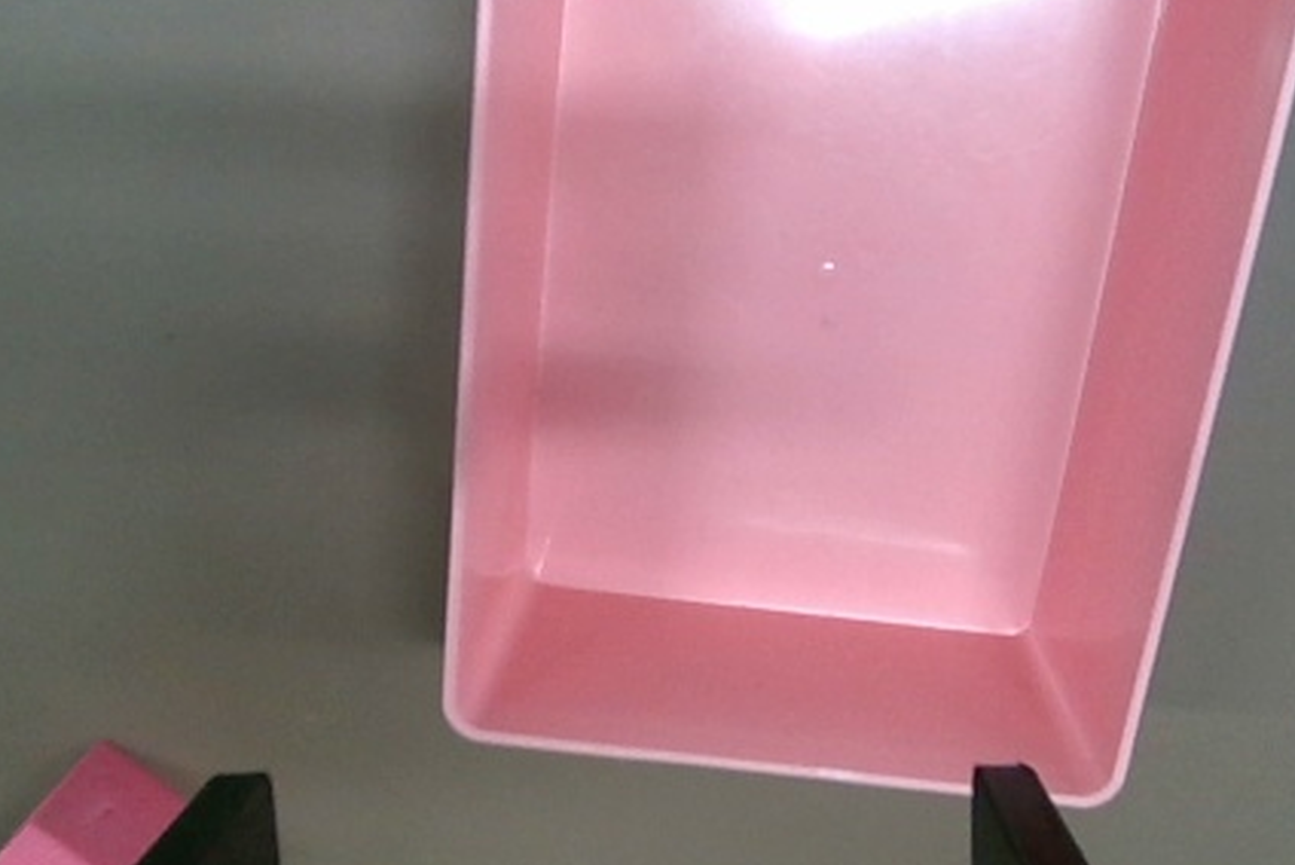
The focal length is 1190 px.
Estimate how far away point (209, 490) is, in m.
0.502
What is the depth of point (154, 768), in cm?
54.4
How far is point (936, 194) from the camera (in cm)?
45.2
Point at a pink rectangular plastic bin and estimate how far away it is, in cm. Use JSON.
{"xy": [884, 102], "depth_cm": 44.3}
